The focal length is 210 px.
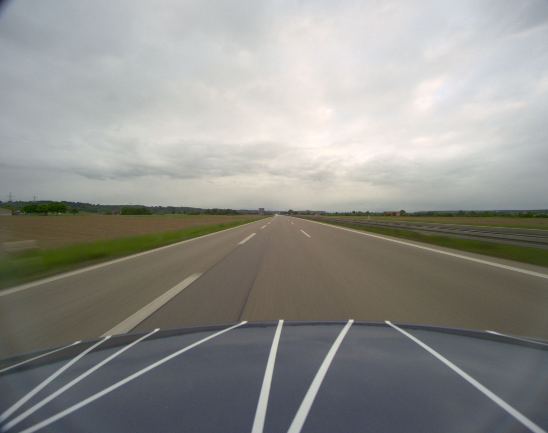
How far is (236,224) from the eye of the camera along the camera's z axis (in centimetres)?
3188

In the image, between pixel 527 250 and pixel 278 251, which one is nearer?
pixel 527 250

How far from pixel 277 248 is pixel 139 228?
38731 millimetres

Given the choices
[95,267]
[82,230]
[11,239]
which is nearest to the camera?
[95,267]

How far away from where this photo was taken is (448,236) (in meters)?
8.58

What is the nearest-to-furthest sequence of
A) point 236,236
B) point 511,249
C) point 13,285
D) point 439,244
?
point 13,285
point 511,249
point 439,244
point 236,236

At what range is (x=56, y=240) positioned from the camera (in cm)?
2270

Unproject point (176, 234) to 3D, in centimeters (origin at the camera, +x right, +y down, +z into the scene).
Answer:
(-656, 122, 1431)

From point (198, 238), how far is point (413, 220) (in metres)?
36.2

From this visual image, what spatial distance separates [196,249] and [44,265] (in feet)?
16.2

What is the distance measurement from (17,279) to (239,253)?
6.19 m

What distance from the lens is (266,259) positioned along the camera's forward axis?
25.0ft

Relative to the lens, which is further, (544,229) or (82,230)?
(82,230)

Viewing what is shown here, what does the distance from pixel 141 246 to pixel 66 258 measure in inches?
123

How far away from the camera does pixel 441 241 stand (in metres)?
9.38

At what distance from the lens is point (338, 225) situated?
954 inches

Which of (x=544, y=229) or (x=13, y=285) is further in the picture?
(x=544, y=229)

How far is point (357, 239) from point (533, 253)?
23.4ft

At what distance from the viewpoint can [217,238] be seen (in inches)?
605

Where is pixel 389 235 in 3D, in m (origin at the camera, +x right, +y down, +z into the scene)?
(7.35, 1.19, 12.79)

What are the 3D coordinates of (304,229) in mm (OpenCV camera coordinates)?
(3140, 1265, 20597)

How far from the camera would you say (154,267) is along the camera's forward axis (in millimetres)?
7070

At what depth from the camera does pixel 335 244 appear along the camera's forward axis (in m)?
10.5
